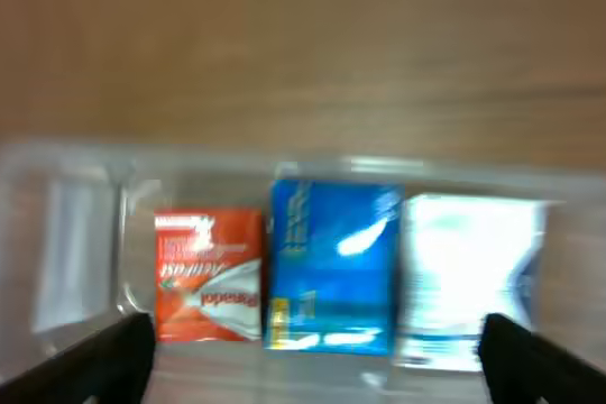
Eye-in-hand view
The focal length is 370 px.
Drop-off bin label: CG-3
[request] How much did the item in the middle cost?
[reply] Can't tell from the photo.
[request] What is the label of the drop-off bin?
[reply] The drop-off bin is labelled CG-3.
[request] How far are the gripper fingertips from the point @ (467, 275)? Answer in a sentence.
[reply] It's 0.158 m.
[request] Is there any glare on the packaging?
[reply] Yes, there are bright reflections on it.
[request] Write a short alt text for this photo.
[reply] A blurry view from above of three small packages lined up in a clear plastic container on a brown surface.
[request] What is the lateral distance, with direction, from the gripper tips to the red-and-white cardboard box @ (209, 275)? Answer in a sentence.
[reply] That's 0.066 m to the left.
